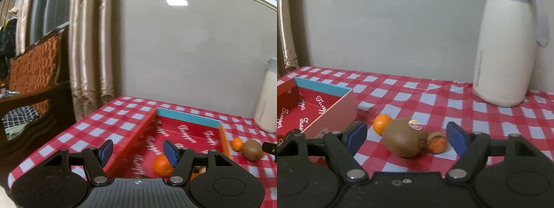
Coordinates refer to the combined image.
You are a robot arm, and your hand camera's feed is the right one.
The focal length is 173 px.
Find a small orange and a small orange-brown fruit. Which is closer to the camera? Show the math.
Small orange: pixel (381, 123), depth ≈ 24.2 cm
Small orange-brown fruit: pixel (436, 142), depth ≈ 21.0 cm
Comparison: 21.0 < 24.2
Closer to the camera: small orange-brown fruit
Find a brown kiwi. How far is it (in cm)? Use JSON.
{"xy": [406, 138], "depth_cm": 20.2}
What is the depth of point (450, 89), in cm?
37.7
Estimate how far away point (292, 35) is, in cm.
53.9
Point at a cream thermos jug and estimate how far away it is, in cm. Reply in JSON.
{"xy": [502, 42], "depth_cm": 27.0}
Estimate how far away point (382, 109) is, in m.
0.319
